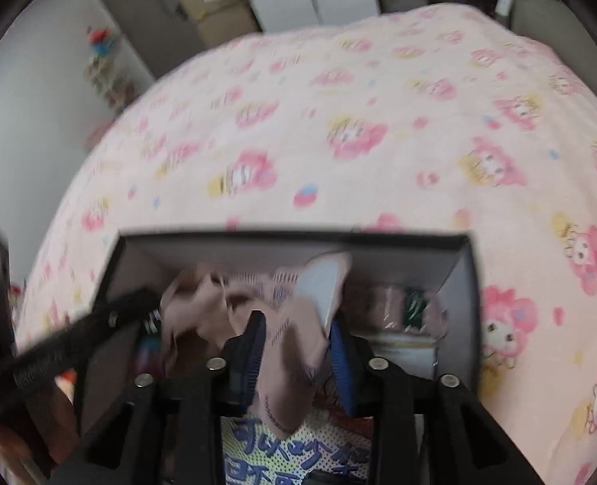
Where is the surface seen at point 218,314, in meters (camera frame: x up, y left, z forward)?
(-0.061, 0.068, 0.194)

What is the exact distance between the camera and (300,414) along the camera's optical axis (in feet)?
0.394

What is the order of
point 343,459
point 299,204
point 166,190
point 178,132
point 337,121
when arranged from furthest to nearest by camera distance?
point 178,132 → point 166,190 → point 337,121 → point 299,204 → point 343,459

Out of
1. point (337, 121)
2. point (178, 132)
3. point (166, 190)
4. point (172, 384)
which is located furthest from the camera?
point (178, 132)

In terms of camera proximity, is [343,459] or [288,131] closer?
[343,459]

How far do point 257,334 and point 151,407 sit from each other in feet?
0.186

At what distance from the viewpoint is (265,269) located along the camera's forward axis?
19.0cm

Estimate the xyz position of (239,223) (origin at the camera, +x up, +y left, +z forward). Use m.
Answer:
(0.023, 0.068, 0.279)

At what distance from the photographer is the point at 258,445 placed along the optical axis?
0.441 feet

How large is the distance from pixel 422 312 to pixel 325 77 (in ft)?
1.491

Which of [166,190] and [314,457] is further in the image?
[166,190]

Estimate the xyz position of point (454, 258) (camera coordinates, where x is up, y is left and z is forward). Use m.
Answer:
(-0.009, -0.093, 0.125)

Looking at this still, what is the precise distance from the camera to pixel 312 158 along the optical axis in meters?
0.298

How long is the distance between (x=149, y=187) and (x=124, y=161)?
0.211 meters

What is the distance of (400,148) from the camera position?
0.869 ft

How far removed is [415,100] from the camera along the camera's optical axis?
0.303 metres

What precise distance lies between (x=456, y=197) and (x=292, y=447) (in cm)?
27.0

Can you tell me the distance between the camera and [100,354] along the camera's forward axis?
162mm

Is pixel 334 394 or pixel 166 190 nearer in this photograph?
pixel 334 394

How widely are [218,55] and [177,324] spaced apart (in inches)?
37.99

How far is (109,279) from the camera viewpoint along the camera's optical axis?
18.6 cm

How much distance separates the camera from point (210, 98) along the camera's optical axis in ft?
1.670

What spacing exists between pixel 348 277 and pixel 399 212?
10.0cm
